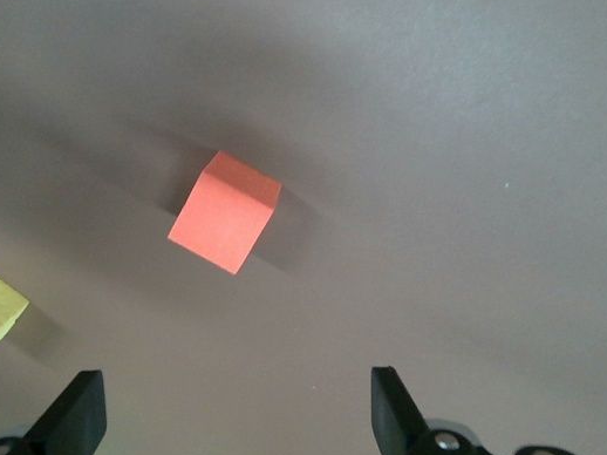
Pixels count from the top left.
Is the closest approach of the TCP's axis to the orange block located at (231,205) within 20 millimeters? Reply YES or NO.
NO

how far ahead along the gripper direction is the orange block located at (231,205)
Reply in plain English.
Only counting the approach direction, the orange block located at (231,205) is forward of the fingertip plane by 167 millimeters.

